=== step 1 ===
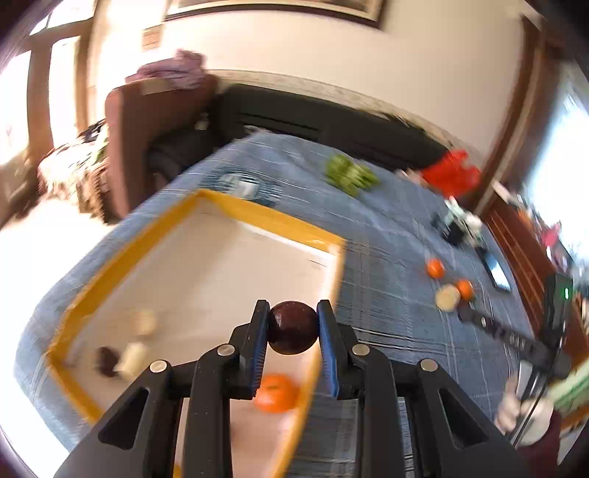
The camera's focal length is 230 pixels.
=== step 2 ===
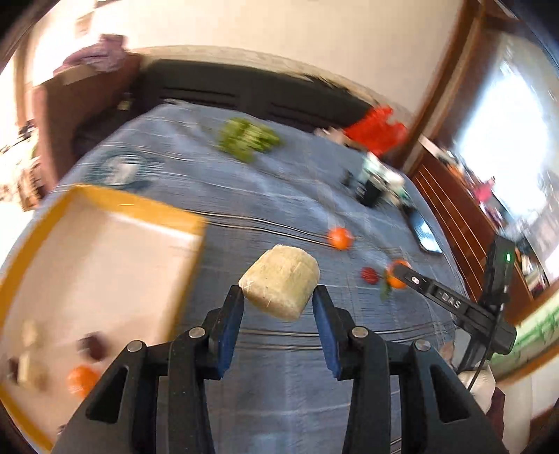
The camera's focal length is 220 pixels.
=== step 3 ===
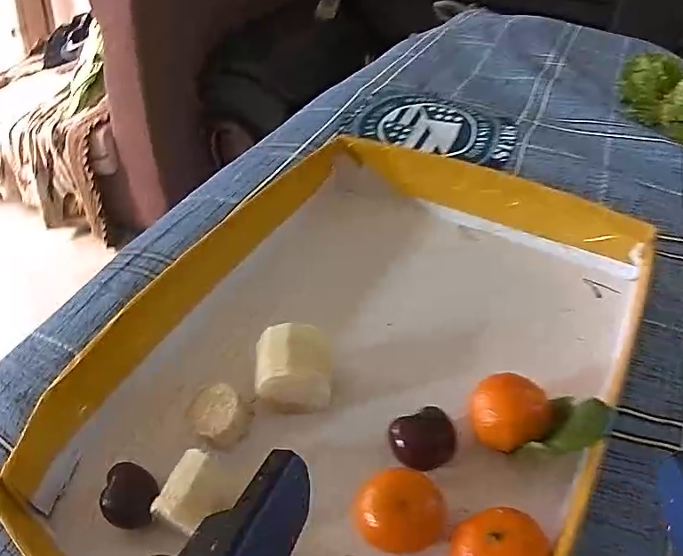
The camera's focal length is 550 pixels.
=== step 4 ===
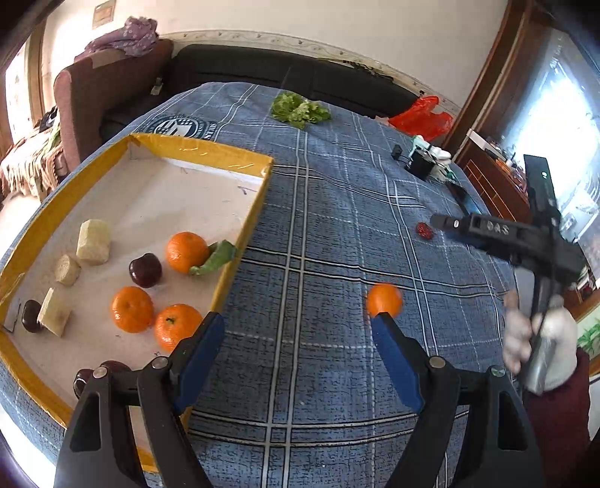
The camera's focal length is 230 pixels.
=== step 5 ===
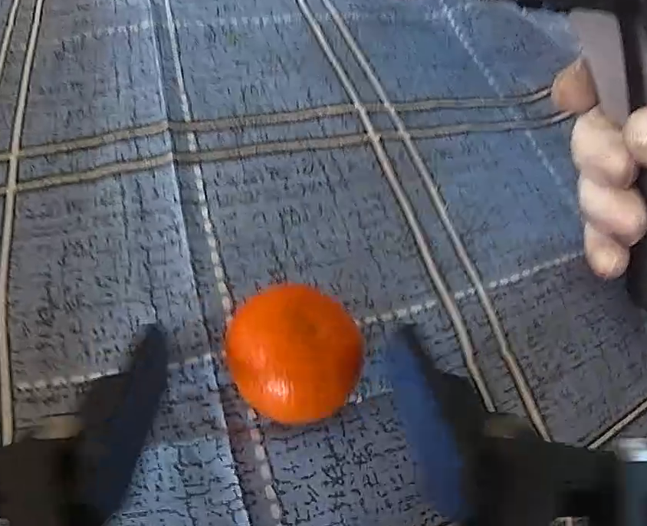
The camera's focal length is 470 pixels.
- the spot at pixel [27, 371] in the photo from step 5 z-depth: 0.113 m
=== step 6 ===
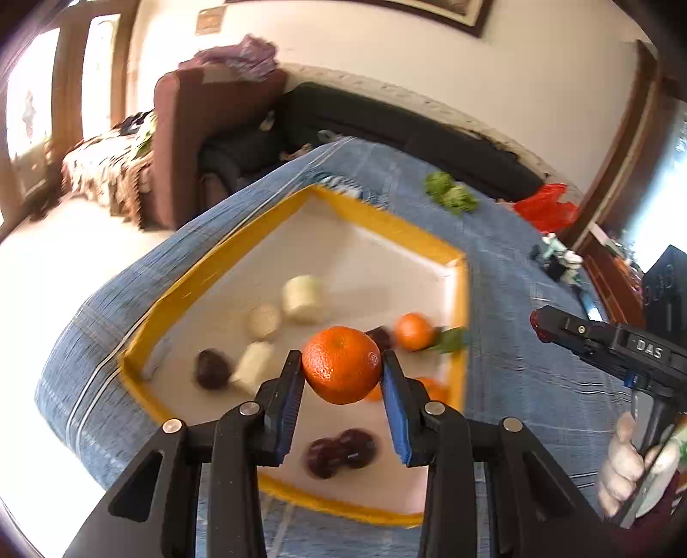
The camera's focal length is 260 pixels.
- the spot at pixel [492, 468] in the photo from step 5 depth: 0.076 m
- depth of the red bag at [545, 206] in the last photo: 0.989 m
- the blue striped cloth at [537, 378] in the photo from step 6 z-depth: 0.262 m
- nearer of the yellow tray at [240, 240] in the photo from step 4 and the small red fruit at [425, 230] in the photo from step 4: The yellow tray
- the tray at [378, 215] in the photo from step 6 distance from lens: 0.339 m
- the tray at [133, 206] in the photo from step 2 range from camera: 0.231 m
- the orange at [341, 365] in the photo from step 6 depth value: 0.100 m
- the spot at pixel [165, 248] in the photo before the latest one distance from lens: 0.142 m
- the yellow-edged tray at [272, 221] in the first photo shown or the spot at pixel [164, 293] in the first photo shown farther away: The yellow-edged tray at [272, 221] in the first photo shown
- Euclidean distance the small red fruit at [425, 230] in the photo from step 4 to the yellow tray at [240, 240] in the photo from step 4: 0.272 m
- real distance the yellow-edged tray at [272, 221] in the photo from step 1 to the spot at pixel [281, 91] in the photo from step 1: 1.562 m
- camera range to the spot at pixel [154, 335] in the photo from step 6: 0.155 m
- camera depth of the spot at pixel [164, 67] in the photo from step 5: 0.179 m
